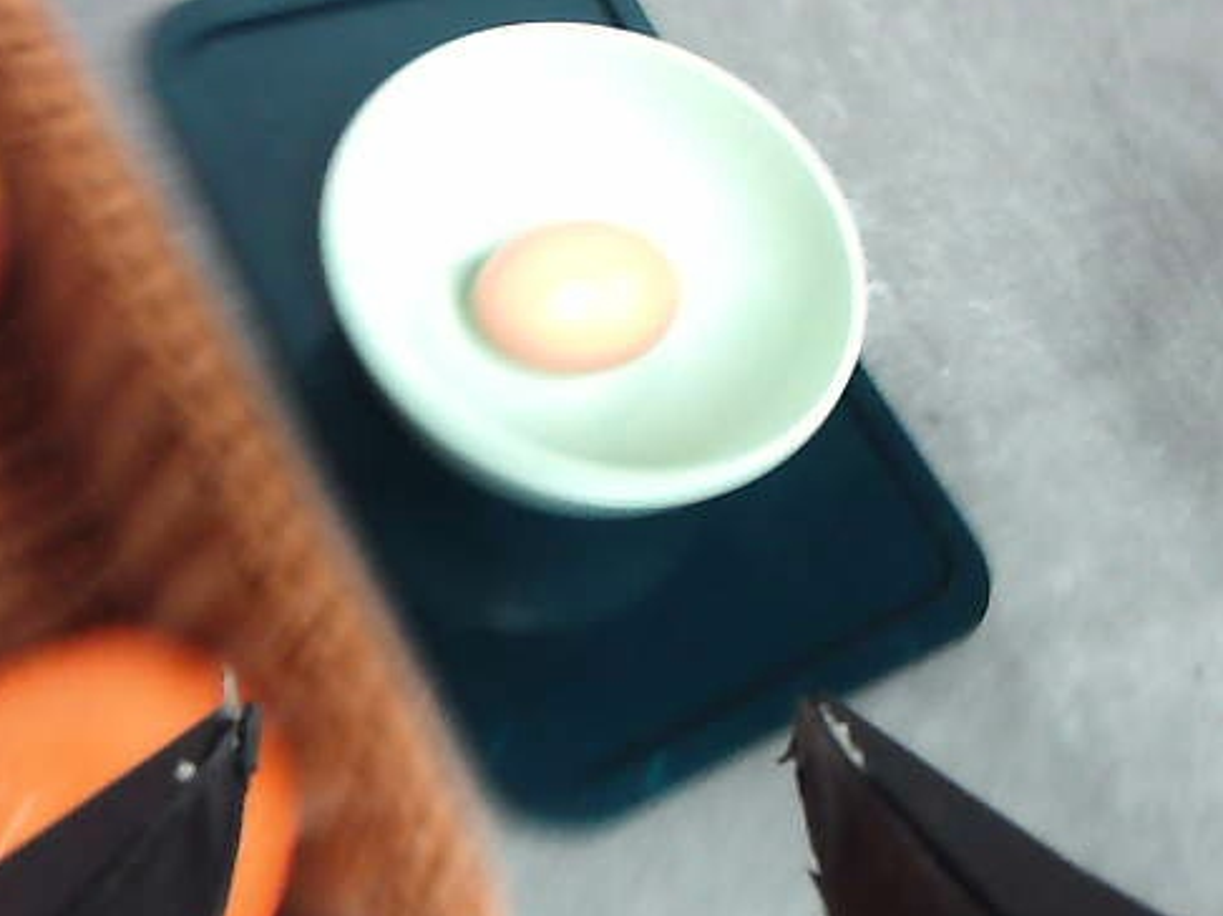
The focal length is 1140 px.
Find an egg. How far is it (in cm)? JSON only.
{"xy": [575, 295], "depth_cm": 33.9}
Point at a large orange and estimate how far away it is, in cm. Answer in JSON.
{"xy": [44, 726], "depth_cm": 20.5}
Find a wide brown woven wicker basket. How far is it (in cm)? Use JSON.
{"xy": [94, 471], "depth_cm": 27.7}
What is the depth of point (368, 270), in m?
0.275
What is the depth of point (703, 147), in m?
0.332
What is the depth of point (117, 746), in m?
0.205
